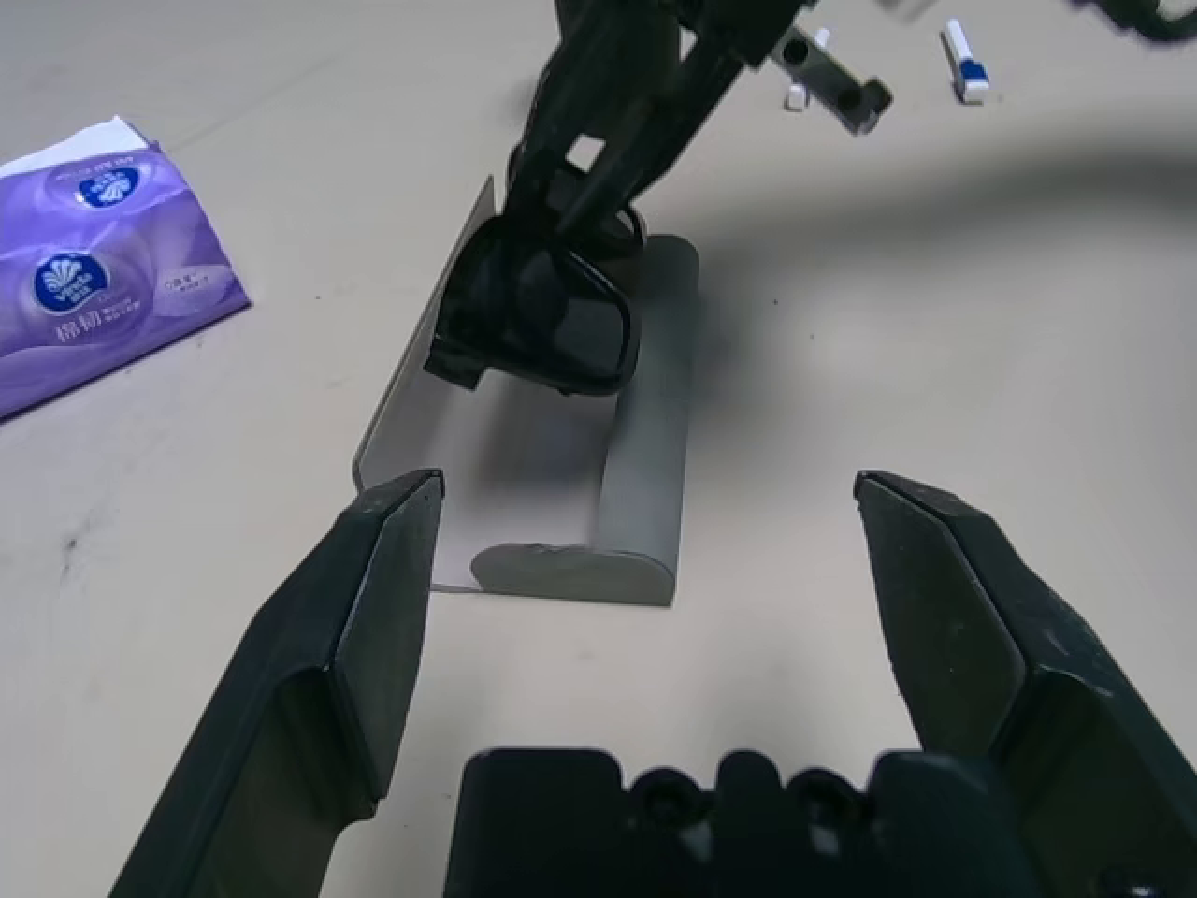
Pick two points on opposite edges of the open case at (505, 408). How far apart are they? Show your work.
True size: about 9.2 cm
Edge pixels: (382, 398), (688, 424)
Apparent size = sqrt((688 - 382)^2 + (424 - 398)^2) = 307 px
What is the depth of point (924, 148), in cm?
36.5
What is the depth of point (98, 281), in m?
0.29
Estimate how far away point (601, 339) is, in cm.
19.3
